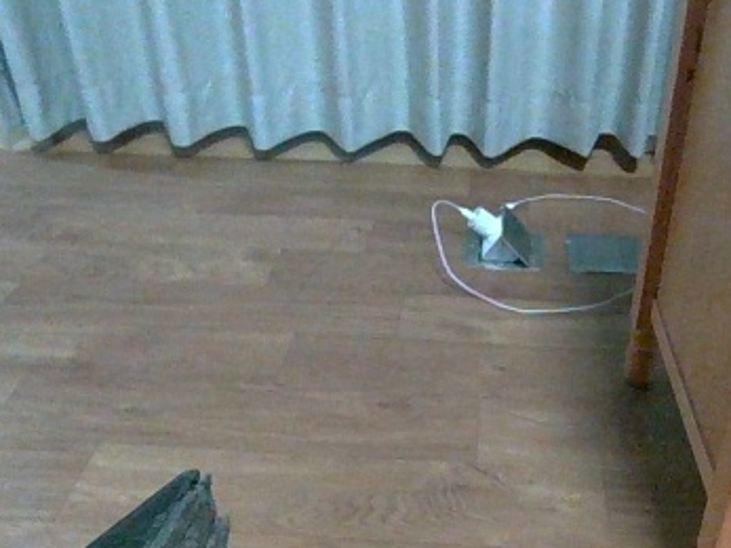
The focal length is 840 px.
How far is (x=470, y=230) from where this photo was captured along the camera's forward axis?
1.354m

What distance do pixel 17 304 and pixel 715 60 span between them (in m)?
0.941

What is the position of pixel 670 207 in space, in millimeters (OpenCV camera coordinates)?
(313, -69, 837)

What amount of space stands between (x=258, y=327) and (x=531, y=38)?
27.52 inches

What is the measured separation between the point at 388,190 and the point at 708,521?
0.963 metres

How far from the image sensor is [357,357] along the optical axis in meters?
1.061

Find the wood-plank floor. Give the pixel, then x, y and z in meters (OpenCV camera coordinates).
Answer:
[224, 449], at (-0.151, 0.192, 0.929)

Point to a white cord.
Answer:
[485, 222]

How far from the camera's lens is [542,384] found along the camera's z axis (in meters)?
0.998

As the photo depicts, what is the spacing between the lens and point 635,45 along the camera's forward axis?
141.6cm

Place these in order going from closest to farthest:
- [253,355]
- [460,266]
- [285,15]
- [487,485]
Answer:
1. [487,485]
2. [253,355]
3. [460,266]
4. [285,15]

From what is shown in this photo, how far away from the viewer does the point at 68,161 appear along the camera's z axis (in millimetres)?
1628

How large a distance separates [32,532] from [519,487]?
1.576ft

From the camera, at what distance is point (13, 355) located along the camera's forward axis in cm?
109.7

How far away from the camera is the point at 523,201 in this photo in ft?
4.750

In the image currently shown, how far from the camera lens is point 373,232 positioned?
1.353 metres

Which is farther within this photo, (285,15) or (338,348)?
(285,15)

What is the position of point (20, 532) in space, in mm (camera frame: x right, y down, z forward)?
(-332, 251, 843)

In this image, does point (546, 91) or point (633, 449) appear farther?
point (546, 91)
